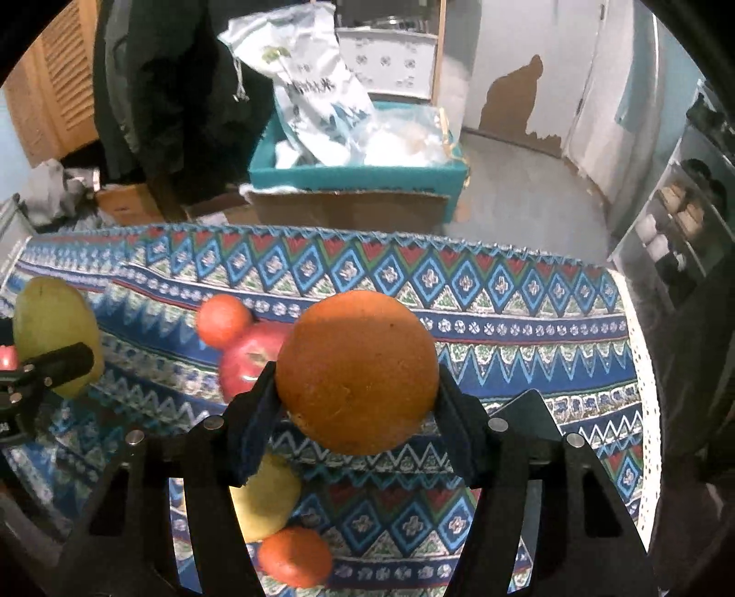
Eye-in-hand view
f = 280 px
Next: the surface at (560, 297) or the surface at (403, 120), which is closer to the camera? surface at (560, 297)
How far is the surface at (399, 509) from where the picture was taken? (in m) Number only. 0.160
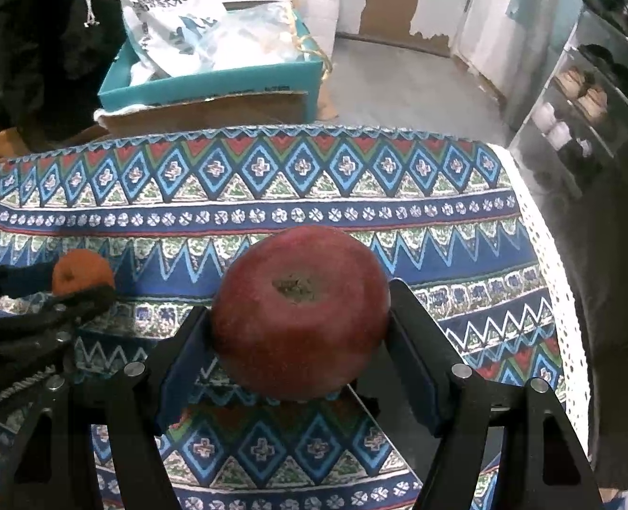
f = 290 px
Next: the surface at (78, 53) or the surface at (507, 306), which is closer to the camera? surface at (507, 306)
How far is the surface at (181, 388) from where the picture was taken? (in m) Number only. 0.078
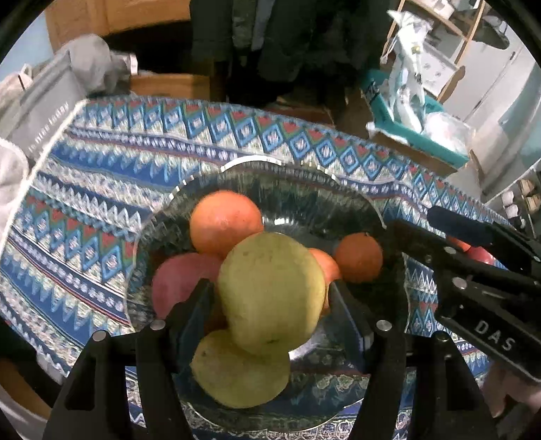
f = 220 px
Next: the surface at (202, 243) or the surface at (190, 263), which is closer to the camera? surface at (190, 263)
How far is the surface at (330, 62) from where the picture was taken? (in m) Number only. 0.438
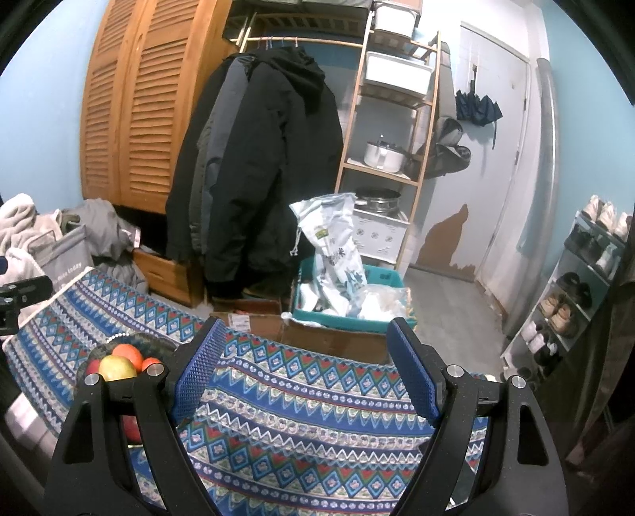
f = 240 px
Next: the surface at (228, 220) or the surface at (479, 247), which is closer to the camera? surface at (228, 220)
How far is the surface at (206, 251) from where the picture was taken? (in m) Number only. 0.689
